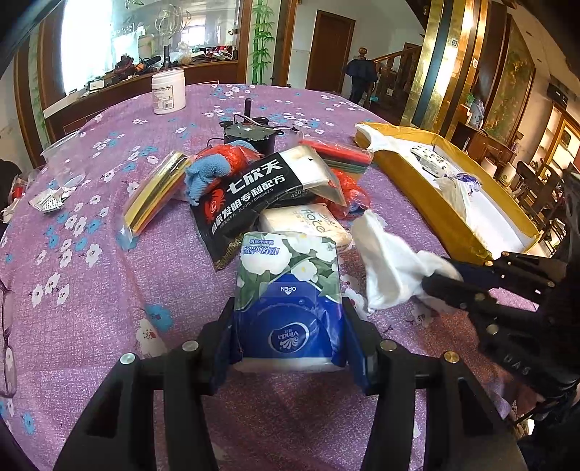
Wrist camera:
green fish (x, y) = Not visible.
